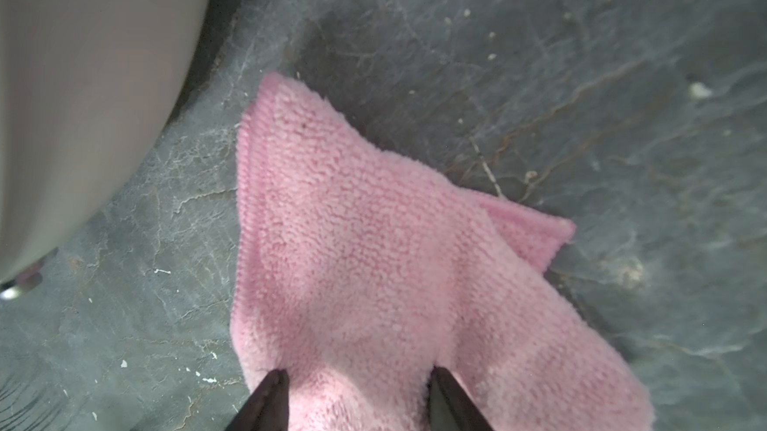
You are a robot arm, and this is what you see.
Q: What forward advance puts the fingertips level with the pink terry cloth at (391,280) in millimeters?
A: 10 millimetres
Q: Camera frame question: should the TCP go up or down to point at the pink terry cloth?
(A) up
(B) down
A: A
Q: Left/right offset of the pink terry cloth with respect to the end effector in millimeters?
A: Right: 9 millimetres
